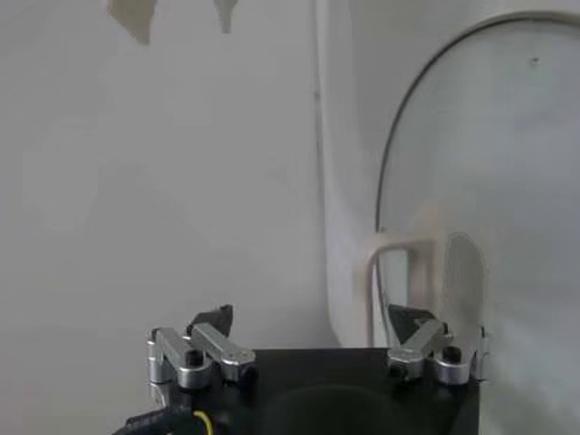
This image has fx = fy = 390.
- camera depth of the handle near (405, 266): 31.1 centimeters
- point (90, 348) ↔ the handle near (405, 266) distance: 51.7 centimeters
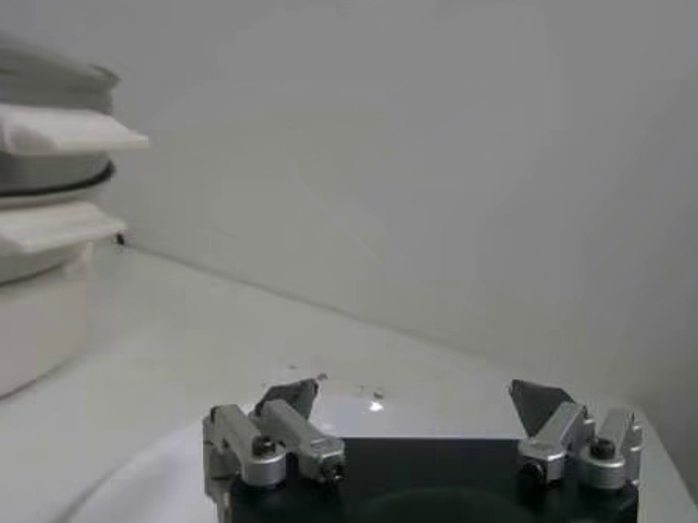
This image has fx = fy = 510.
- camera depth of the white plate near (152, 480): 29.8 centimeters
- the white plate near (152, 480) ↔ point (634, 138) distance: 51.0 centimeters
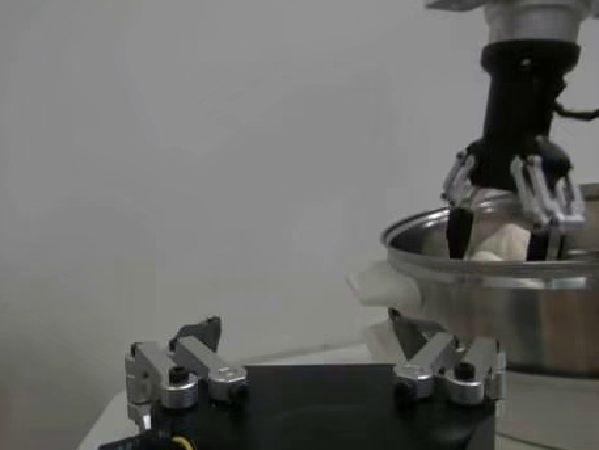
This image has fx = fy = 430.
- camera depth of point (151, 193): 65.5 centimeters
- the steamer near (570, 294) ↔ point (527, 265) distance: 2.7 centimeters
